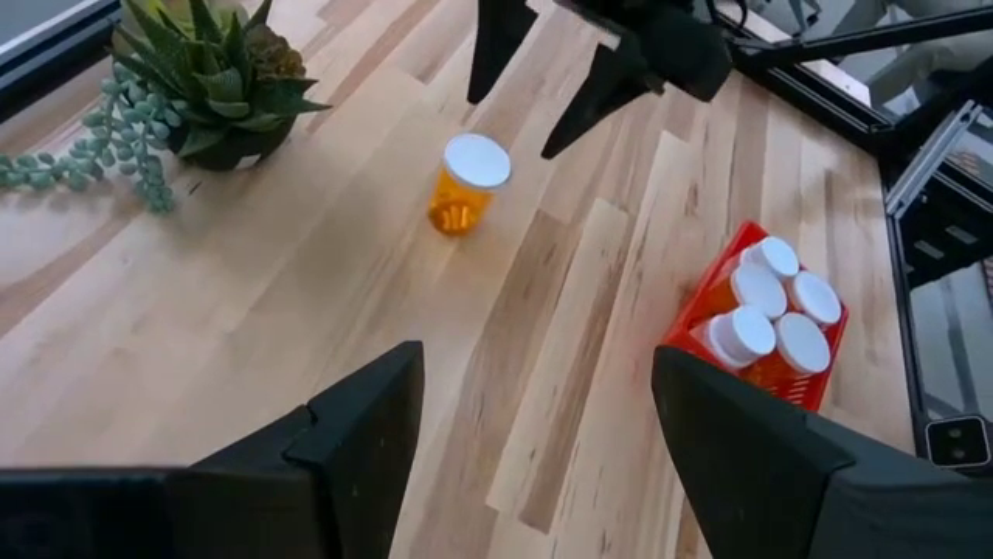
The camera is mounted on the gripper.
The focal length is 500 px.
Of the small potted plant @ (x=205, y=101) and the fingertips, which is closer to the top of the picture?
the small potted plant @ (x=205, y=101)
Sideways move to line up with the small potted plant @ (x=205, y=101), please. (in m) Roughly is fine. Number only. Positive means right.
-0.17
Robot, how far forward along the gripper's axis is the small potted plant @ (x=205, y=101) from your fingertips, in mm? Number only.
183
